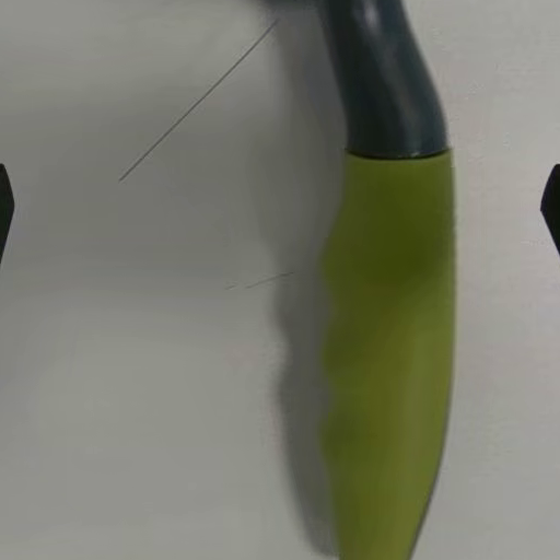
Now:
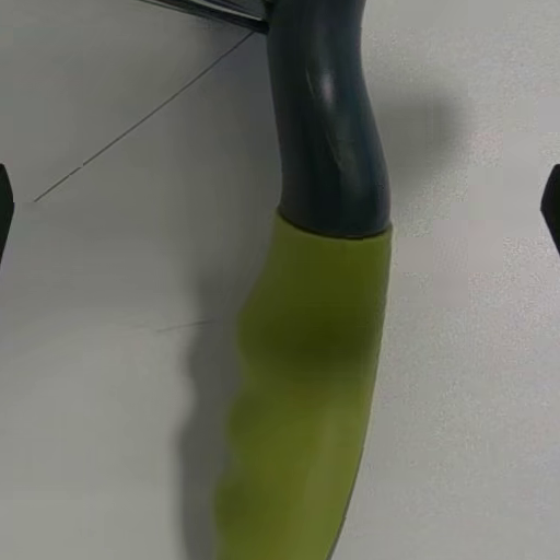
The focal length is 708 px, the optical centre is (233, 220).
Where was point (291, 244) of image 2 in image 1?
[359, 174]
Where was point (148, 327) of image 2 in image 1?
[236, 284]
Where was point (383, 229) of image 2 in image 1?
[443, 149]
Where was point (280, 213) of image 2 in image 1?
[347, 151]
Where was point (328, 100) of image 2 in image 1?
[374, 29]
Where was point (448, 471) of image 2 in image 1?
[539, 393]
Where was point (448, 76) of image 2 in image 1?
[484, 11]
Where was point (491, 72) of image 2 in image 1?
[524, 3]
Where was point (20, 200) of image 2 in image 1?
[108, 180]
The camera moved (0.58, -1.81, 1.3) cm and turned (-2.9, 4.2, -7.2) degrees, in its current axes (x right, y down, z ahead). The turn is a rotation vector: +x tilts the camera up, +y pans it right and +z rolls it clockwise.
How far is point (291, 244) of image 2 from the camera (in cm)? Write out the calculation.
In image 1: (359, 174)
Lens distortion: small
Without the rotation = (359, 174) rotated by (2.9, -4.2, 7.2) degrees = (314, 151)
Shift in y = 151 − 244 = -93 px
Pixels from centre = 151 − 220 = -69 px
Depth = (focal length × move down − pixels from centre × move ahead) ÷ shift = (708 × (-1.81) − (-69) × 1.3) ÷ (-93) = (-1281.48 − (-89.7)) ÷ (-93) = -1191.78 ÷ (-93) = 12.8 cm
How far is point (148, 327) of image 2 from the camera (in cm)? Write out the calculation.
In image 1: (236, 284)
Lens distortion: small
Without the rotation = (236, 284) rotated by (2.9, -4.2, 7.2) degrees = (178, 245)
Shift in y = 245 − 327 = -82 px
Pixels from centre = 245 − 220 = 25 px
Depth = (focal length × move down − pixels from centre × move ahead) ÷ shift = (708 × (-1.81) − 25 × 1.3) ÷ (-82) = (-1281.48 − 32.5) ÷ (-82) = -1313.98 ÷ (-82) = 16.0 cm
